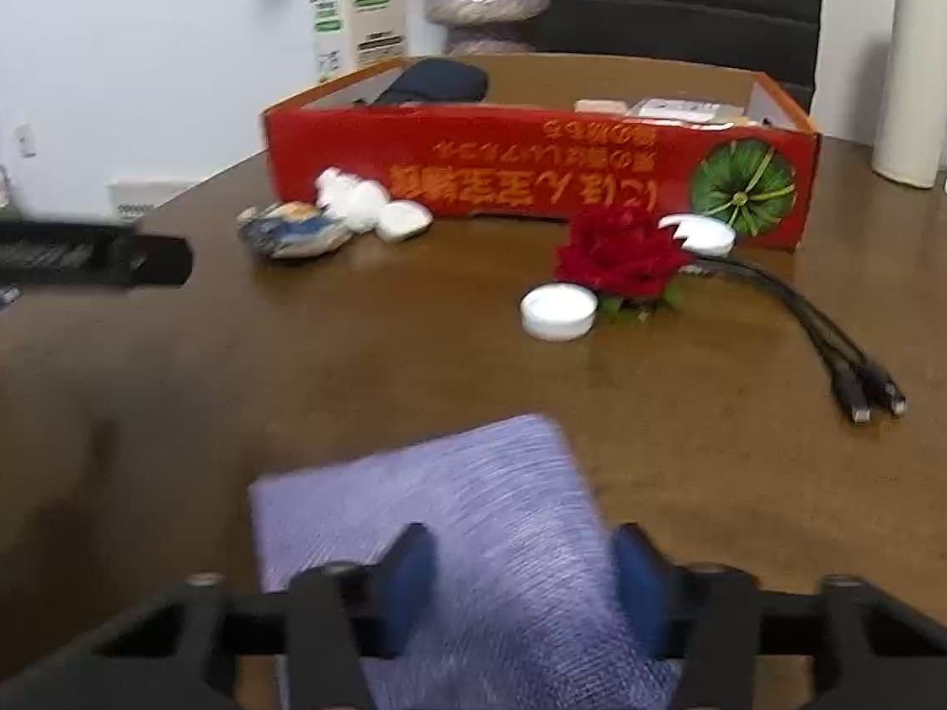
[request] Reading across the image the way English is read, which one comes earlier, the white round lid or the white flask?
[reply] the white round lid
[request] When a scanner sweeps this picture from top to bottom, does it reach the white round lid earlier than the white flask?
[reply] no
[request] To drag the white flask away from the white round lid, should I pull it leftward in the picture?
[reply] no
